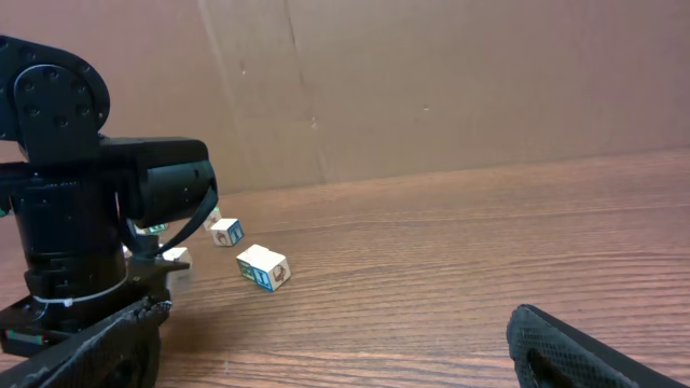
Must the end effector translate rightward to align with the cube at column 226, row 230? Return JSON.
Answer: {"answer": false}
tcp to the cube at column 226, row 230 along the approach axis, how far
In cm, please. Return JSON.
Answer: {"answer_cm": 36.2}
